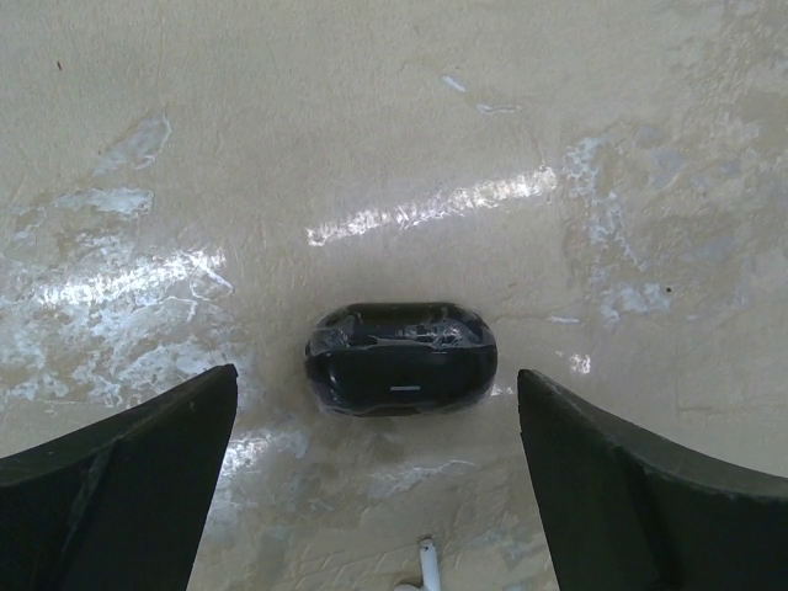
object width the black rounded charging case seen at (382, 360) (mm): 37
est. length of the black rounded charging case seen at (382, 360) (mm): 64
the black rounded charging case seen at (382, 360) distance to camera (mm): 156
